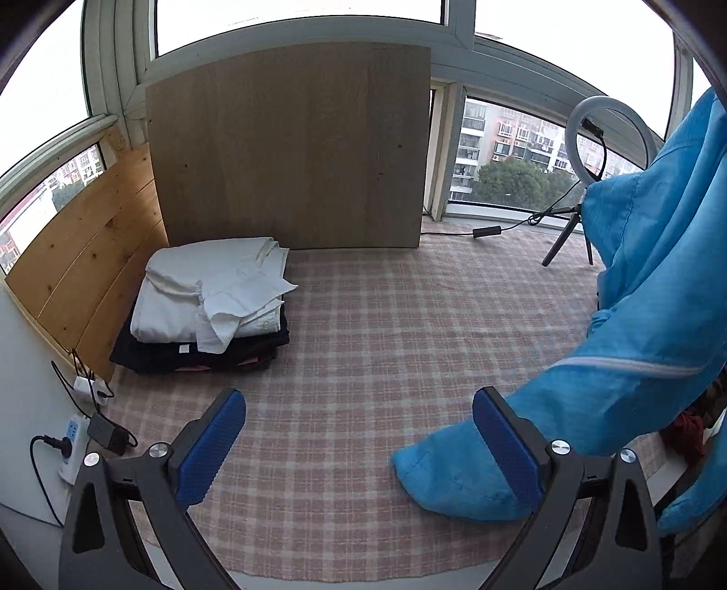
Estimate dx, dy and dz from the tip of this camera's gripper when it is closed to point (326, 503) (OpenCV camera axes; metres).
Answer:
(-0.036, 0.186, 0.127)

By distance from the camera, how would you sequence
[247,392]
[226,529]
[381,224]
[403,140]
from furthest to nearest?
[381,224] → [403,140] → [247,392] → [226,529]

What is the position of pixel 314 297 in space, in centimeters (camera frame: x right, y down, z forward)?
(-7.5, -1.8, 46.3)

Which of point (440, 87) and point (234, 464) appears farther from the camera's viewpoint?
point (440, 87)

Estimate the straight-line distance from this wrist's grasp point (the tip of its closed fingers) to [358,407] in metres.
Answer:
0.228

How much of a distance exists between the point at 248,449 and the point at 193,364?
0.140m

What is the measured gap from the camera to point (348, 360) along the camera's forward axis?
0.385 meters

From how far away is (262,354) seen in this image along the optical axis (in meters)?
0.356

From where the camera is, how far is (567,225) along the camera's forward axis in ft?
1.635

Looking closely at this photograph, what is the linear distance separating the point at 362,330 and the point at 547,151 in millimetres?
665

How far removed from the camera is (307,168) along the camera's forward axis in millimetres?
448

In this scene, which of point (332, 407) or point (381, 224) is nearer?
point (332, 407)

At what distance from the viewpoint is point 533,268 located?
529mm

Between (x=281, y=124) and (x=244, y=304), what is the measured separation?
0.317m

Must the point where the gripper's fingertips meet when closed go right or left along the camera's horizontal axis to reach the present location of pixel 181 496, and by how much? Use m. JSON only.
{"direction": "left", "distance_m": 0.049}

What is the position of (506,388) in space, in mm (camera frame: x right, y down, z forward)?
(212, 116, 351)

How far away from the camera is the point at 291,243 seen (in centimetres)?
53.7

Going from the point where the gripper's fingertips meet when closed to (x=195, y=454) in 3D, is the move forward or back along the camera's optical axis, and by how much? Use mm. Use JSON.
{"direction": "back", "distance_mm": 65}

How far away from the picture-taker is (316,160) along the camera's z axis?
0.441 metres

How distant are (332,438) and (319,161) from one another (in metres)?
0.439

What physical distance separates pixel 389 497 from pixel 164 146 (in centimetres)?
69.0

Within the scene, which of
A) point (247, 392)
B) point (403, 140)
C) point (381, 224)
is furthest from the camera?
point (381, 224)

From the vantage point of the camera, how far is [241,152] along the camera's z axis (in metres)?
0.417

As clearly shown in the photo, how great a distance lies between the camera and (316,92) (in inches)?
14.28

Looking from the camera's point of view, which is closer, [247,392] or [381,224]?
[247,392]

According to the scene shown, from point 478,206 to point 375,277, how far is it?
39.2 cm

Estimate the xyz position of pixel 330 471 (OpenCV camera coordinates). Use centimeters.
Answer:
(-3.3, 19.0, 28.4)
